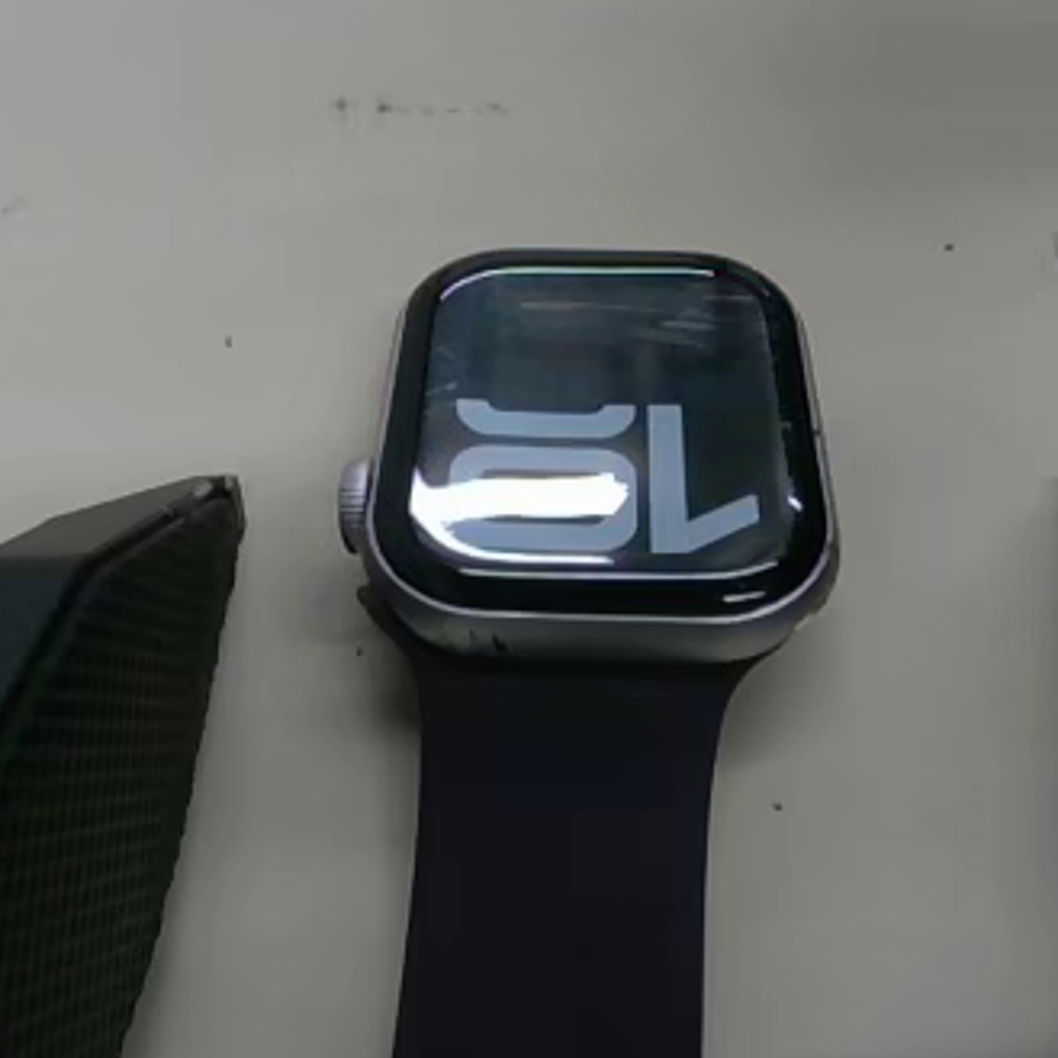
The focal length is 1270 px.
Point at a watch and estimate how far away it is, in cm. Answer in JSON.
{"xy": [590, 519], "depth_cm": 9.1}
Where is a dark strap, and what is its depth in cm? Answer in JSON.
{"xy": [548, 1033], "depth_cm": 7.9}
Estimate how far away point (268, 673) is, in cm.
9.7
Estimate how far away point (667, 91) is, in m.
0.133
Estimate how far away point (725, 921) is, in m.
0.086
